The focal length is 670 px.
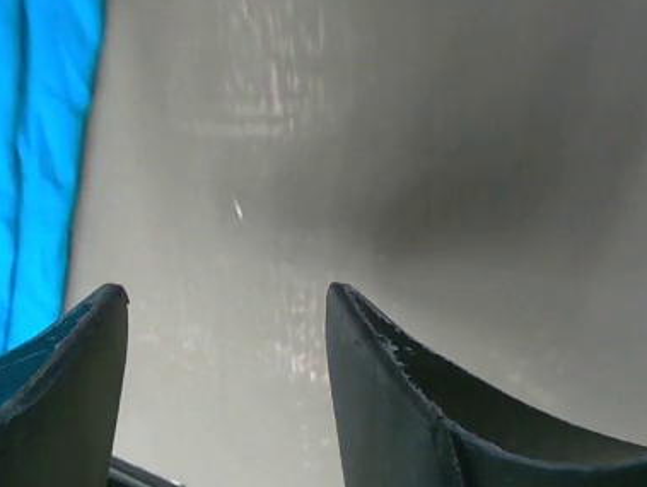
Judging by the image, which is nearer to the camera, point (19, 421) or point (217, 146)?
point (19, 421)

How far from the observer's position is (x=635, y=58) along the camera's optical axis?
0.109 meters

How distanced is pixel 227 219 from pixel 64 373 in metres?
0.082

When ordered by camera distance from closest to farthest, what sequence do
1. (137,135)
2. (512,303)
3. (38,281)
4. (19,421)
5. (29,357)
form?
(19,421), (29,357), (512,303), (137,135), (38,281)

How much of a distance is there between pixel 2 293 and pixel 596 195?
18.4 centimetres

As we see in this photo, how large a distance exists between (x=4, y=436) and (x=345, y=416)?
7.0 centimetres

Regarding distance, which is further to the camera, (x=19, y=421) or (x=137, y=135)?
(x=137, y=135)

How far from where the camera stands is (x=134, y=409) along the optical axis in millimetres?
232

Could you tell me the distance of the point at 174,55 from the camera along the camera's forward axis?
14.9cm

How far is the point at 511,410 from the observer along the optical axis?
0.085 metres

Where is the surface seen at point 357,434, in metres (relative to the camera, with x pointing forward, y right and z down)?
(0.114, 0.005, 0.032)

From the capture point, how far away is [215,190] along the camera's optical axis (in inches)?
6.44

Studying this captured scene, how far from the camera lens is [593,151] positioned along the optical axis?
0.392ft

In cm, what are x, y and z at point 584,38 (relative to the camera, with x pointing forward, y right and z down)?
(11.1, 4.2, -3.3)

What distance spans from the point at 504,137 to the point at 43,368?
8.8cm

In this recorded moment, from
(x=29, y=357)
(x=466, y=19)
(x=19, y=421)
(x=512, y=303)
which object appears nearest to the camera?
(x=19, y=421)

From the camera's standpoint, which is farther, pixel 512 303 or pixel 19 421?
pixel 512 303

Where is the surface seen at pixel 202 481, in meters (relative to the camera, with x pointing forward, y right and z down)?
(0.232, -0.042, 0.082)

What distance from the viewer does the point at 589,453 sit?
0.221 feet

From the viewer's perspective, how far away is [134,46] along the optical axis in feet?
0.501

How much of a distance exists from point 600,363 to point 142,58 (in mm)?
119

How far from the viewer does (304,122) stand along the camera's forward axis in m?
0.142
